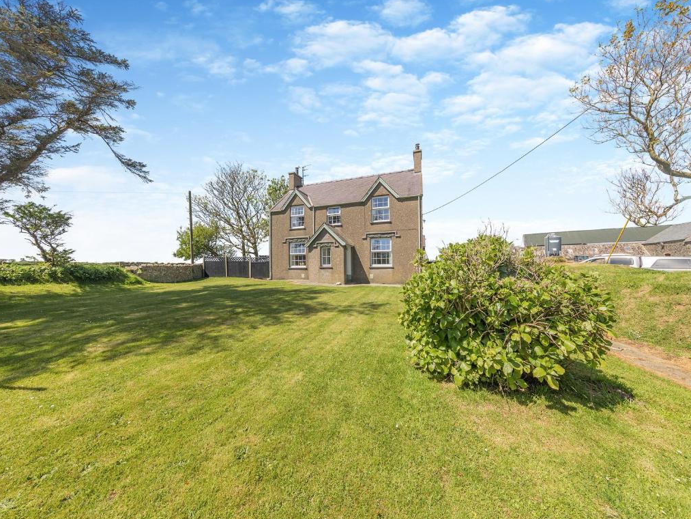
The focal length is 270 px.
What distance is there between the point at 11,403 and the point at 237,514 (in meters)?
4.54

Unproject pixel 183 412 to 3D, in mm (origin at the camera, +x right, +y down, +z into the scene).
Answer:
(-2420, 2287, 4091)

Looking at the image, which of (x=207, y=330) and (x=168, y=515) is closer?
(x=168, y=515)

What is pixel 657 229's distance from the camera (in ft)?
169

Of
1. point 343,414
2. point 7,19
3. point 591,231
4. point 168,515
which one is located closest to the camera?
point 168,515

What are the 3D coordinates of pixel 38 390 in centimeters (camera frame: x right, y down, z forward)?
(-524, 223, 466)

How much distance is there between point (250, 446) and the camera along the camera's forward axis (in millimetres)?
3426

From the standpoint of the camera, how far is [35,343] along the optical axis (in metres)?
6.84

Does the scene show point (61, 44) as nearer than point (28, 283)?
Yes

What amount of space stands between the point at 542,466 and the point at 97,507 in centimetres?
467

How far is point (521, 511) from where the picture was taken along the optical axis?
262 centimetres

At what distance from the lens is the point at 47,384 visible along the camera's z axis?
4.85 m

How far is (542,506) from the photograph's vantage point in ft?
8.76

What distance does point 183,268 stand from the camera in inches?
1075

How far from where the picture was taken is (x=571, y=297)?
4.13 metres

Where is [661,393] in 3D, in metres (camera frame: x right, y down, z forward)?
(5.45, 2.30, 4.71)

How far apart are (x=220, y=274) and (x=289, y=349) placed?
2788 centimetres

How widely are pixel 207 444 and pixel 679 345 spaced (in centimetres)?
1181

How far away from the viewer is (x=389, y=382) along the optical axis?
501 centimetres

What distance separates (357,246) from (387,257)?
2949 mm

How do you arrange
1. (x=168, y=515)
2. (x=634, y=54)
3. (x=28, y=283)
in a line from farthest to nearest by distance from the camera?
(x=28, y=283) → (x=634, y=54) → (x=168, y=515)

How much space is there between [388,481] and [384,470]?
0.46 ft

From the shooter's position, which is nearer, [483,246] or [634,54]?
[483,246]
